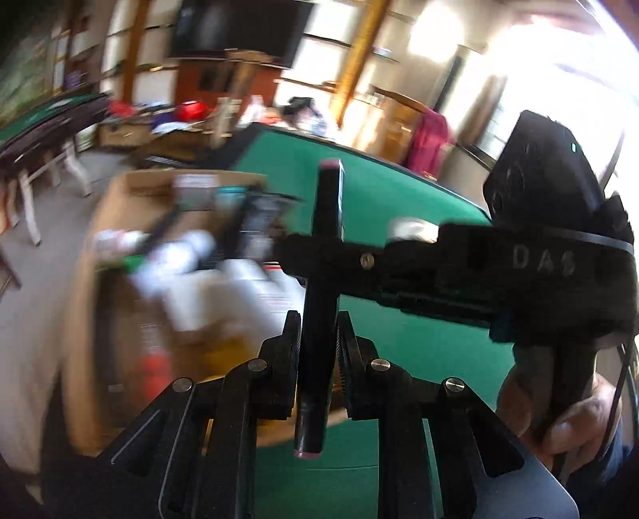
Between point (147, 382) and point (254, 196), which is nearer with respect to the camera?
point (147, 382)

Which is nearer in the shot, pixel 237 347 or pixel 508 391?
pixel 508 391

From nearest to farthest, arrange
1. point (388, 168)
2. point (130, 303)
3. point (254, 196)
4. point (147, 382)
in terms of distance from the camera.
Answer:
1. point (147, 382)
2. point (130, 303)
3. point (254, 196)
4. point (388, 168)

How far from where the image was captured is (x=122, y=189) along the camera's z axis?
22.8 cm

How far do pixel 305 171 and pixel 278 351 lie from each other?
46.8 centimetres

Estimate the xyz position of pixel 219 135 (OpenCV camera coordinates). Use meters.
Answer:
(-0.462, -0.603, 1.005)

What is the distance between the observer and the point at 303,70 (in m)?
1.683

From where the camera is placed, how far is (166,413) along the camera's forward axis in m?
0.053

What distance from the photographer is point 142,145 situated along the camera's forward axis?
1618 mm

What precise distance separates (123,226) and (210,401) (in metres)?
0.267

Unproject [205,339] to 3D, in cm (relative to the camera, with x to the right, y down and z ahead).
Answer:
(-8.8, 6.2, 17.5)

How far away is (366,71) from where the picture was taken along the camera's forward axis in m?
1.628

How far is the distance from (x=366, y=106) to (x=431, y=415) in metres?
2.320

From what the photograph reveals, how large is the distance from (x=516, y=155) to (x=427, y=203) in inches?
21.97

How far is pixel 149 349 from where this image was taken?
0.156 metres

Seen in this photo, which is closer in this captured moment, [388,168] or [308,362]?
[308,362]

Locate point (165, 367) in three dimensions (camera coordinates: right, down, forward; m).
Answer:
(-0.115, 0.082, 0.150)

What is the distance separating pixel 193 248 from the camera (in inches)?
8.24

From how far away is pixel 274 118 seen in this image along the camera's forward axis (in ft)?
5.728

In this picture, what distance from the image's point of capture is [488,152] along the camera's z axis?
165.9cm

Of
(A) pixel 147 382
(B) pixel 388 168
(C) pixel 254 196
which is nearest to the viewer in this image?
(A) pixel 147 382

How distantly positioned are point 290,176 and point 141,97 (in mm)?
2606
